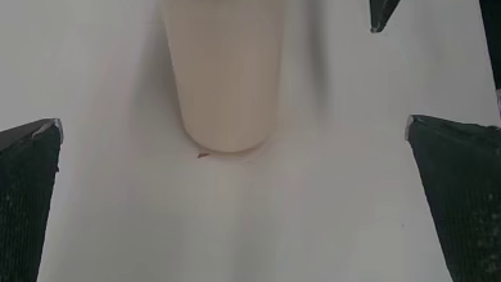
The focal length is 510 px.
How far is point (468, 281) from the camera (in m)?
0.081
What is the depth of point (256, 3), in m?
0.204
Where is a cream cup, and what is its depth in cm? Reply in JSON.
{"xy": [220, 40], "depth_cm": 21.4}
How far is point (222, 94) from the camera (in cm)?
23.7
